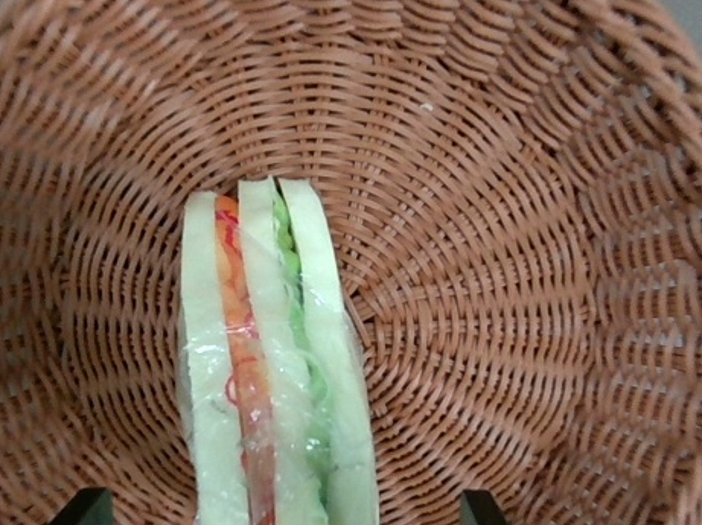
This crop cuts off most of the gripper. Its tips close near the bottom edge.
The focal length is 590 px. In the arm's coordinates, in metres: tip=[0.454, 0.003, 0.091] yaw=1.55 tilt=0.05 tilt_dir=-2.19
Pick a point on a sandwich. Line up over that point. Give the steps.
Sandwich: at (271, 379)
Where the gripper would land: (290, 499)
Error right in the image ≈ -0.006 m
Error up in the image ≈ 0.033 m
Image right, in the arm's axes = (cos(yaw), sin(yaw)) = (cos(1.55), sin(1.55)) = (0.021, 1.000)
Image up, in the arm's axes = (-sin(yaw), cos(yaw)) = (-1.000, 0.021)
Move = error right × image right + error up × image up = -0.006 × (0.021, 1.000) + 0.033 × (-1.000, 0.021) = (-0.033, -0.005) m
Goal = tip + move = (0.454, 0.003) + (-0.033, -0.005) = (0.421, -0.002) m
Length of the move = √((-0.033)² + (-0.005)²) = 0.033 m
Lined up before the move (within 0.02 m)? 0.033 ≥ 0.02, so no
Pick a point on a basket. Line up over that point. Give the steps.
Basket: at (510, 134)
Where the gripper would land: (290, 499)
Error right in the image ≈ 0.077 m
Error up in the image ≈ 0.109 m
Image right, in the arm's axes = (cos(yaw), sin(yaw)) = (cos(1.55), sin(1.55)) = (0.021, 1.000)
Image up, in the arm's axes = (-sin(yaw), cos(yaw)) = (-1.000, 0.021)
Move = error right × image right + error up × image up = 0.077 × (0.021, 1.000) + 0.109 × (-1.000, 0.021) = (-0.107, 0.079) m
Goal = tip + move = (0.454, 0.003) + (-0.107, 0.079) = (0.347, 0.082) m
Length of the move = √((-0.107)² + 0.079²) = 0.133 m
Lined up before the move (within 0.02 m)? 0.133 ≥ 0.02, so no
